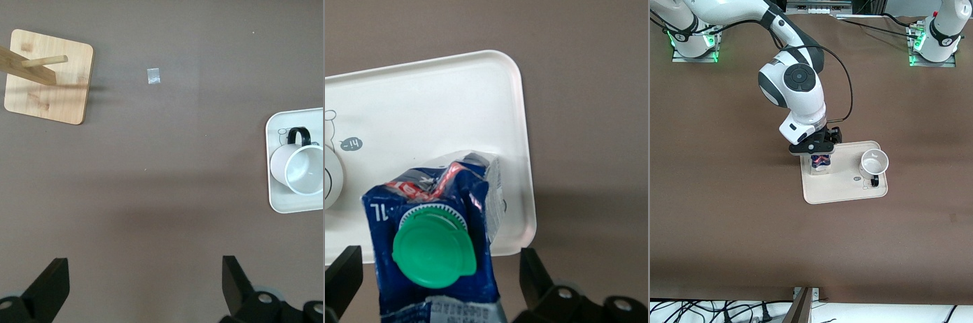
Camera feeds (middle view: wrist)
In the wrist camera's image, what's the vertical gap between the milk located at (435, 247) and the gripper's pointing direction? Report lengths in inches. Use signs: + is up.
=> 1.2
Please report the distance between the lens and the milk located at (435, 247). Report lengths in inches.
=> 4.2
